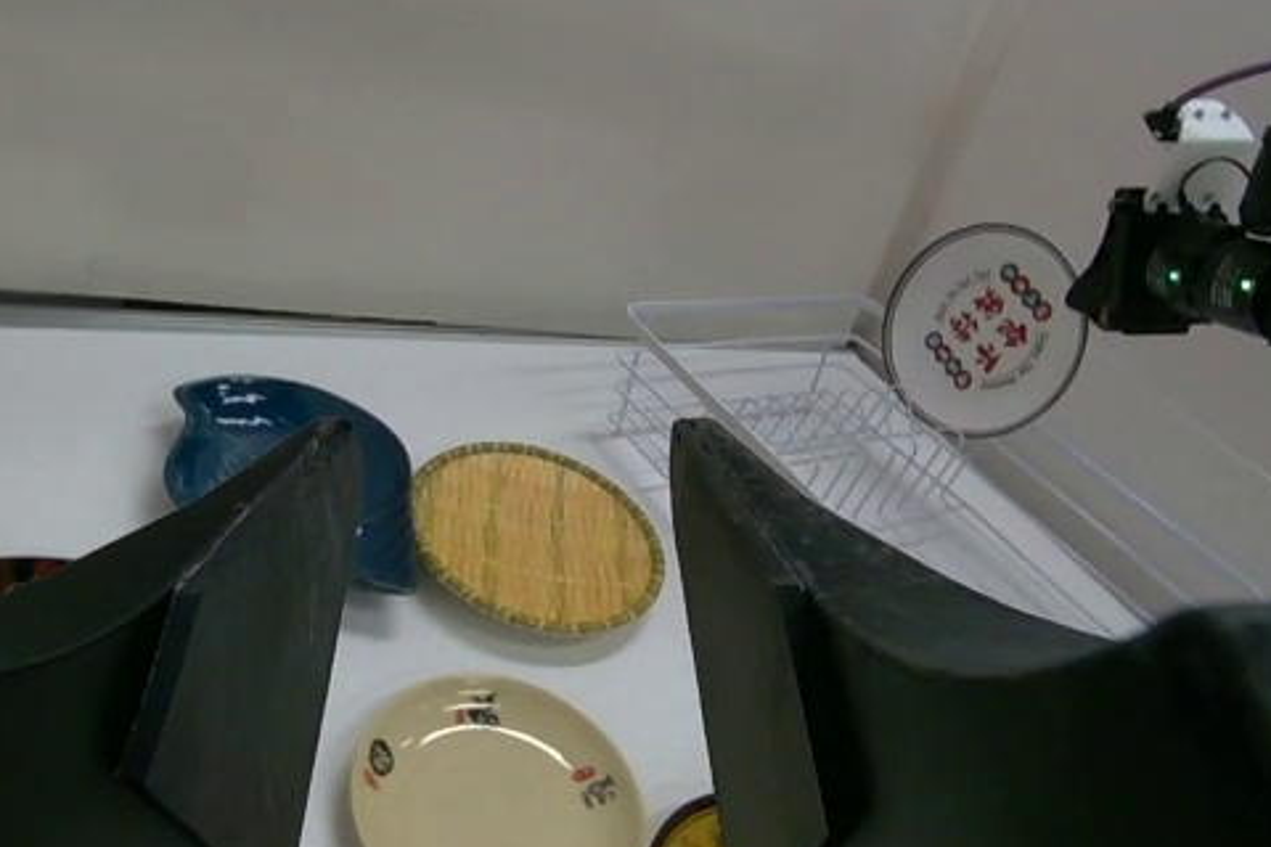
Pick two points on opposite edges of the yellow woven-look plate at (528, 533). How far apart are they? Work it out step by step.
Real size ~ 17.3 cm
Edges: (413, 498), (660, 580)
Size in pixels = sqrt((660 - 413)**2 + (580 - 498)**2) = 260 px
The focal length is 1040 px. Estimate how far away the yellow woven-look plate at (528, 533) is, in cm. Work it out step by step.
Depth = focal length * real size / size in pixels = 1040 * 17.3 / 260 = 69.2 cm
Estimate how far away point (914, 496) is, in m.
0.924
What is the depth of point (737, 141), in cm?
98.2
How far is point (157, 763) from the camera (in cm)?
7.5
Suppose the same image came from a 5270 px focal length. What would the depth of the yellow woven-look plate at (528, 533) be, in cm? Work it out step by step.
Depth = focal length * real size / size in pixels = 5270 * 17.3 / 260 = 350.7 cm
